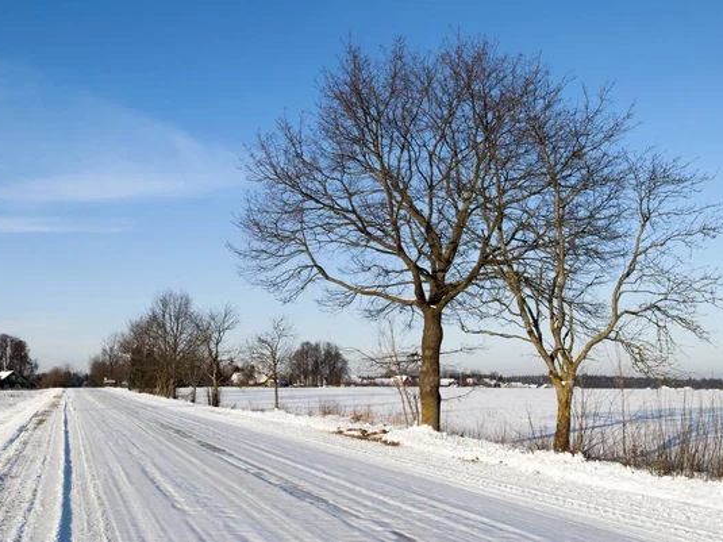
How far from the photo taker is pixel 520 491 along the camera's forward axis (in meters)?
8.10

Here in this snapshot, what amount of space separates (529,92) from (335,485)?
8.84m

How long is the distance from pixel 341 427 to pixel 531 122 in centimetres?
973

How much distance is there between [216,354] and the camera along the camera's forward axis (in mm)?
41899

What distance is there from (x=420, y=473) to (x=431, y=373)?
5.70 m

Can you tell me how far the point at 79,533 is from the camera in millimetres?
5855

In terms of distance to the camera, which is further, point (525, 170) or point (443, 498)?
point (525, 170)

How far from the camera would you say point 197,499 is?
293 inches

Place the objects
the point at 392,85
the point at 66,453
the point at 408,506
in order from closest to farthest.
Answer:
the point at 408,506, the point at 66,453, the point at 392,85

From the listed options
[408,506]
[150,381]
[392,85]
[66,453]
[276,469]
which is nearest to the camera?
[408,506]

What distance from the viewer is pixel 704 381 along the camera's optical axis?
11.2 metres

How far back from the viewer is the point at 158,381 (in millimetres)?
63587

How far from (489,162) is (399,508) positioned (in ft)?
28.1

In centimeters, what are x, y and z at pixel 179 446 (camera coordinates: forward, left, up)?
(1337, 394, -379)

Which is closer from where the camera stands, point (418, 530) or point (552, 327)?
point (418, 530)

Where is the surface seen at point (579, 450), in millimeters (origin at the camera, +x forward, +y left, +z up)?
(11766, -4149, -3425)

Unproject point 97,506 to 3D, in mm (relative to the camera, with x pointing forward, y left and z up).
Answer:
(7095, 3015, -2691)

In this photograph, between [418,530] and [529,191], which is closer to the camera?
[418,530]

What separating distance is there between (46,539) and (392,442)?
8.97 meters

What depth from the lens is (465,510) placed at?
6787 millimetres

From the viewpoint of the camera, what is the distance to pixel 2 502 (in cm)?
749

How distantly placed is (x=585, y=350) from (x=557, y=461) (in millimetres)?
2690

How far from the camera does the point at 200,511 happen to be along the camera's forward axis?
265 inches
